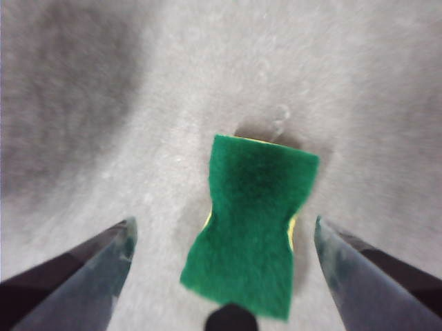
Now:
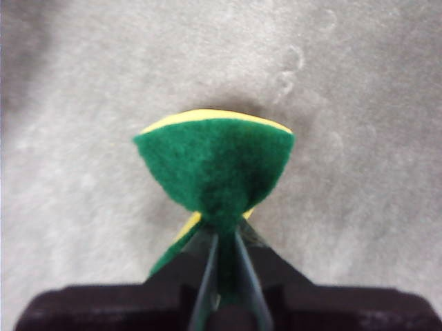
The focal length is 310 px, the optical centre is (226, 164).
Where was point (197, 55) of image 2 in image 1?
[220, 113]
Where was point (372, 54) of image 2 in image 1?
[336, 106]
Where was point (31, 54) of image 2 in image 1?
[114, 117]
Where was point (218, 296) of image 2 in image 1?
moved
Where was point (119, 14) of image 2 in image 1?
[170, 90]
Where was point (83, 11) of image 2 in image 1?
[148, 90]
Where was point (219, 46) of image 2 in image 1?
[234, 106]
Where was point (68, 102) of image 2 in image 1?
[137, 146]
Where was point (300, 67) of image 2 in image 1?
[288, 117]
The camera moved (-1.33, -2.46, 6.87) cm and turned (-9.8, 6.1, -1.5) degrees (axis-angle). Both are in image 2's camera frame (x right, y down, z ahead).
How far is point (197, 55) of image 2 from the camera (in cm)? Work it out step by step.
Match in image 1: (220, 113)
Lens distortion: small
Corrected for the turn = (220, 113) rotated by (9.8, -6.1, 1.5) degrees = (188, 55)
Disparity in x = 188 - 197 = -9 px, too small to triangulate
Estimated depth ≈ 15.4 cm
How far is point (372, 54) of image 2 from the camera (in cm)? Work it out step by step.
Match in image 1: (336, 106)
Lens distortion: small
Corrected for the turn = (336, 106) rotated by (9.8, -6.1, 1.5) degrees = (306, 54)
Disparity in x = 306 - 372 = -66 px
Pixels from centre = 306 - 226 = 80 px
Depth = (focal length * move right - pixels from centre * move ahead) / disparity = (310 * (-1.33) - 80 * 6.87) / (-66) = (-412.3 - 549.6) / (-66) = -961.9 / (-66) = 14.6 cm
